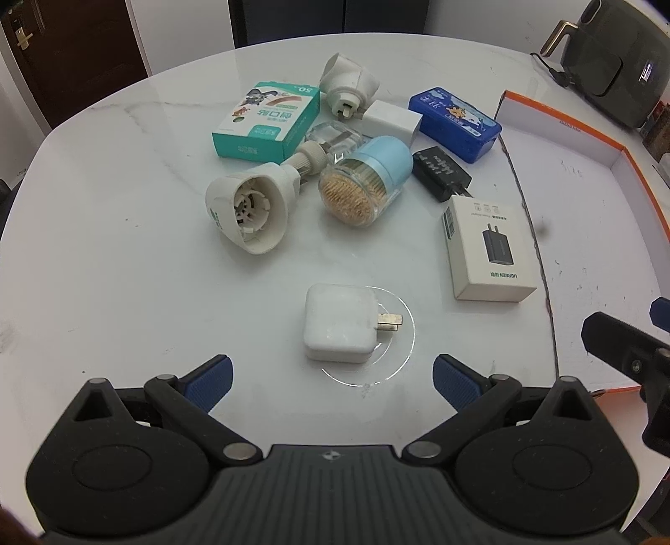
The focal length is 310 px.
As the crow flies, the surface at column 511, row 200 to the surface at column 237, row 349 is 10.6 inches.
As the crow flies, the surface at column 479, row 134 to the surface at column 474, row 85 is 7.9 inches.
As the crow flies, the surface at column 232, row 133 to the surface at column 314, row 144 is 2.8 inches.
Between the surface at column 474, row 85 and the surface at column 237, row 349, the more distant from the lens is the surface at column 474, row 85.
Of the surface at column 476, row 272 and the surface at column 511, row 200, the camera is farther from the surface at column 511, row 200.
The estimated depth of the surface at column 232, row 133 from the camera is 9.2 inches.
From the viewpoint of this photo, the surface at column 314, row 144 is 9.1 inches away.
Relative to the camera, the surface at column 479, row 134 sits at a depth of 9.7 inches.
